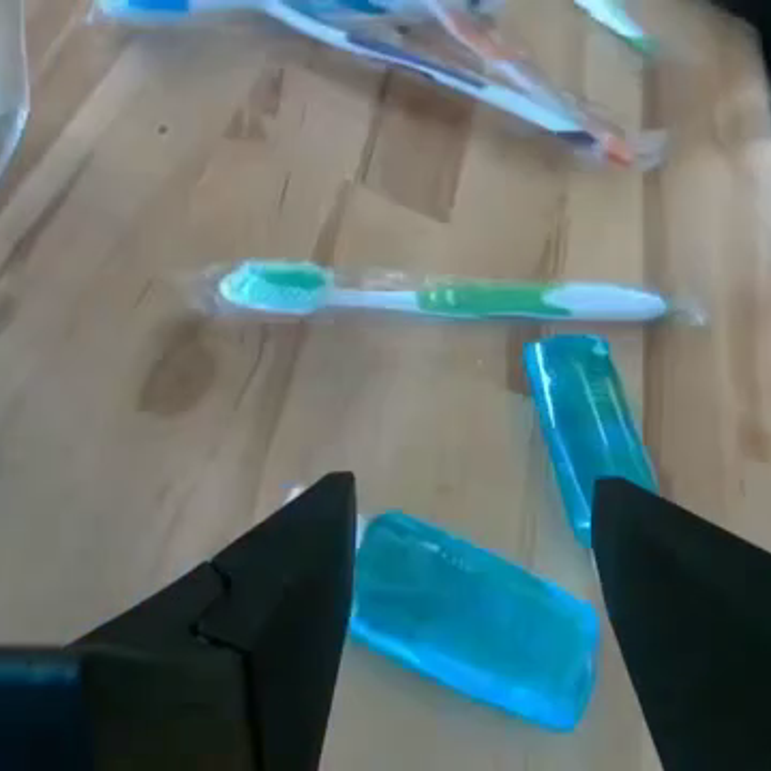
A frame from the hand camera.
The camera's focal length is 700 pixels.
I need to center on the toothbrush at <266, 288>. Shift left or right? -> left
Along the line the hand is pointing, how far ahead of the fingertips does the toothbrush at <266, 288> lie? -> about 10.2 cm
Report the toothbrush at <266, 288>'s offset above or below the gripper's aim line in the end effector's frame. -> 1.5 cm up
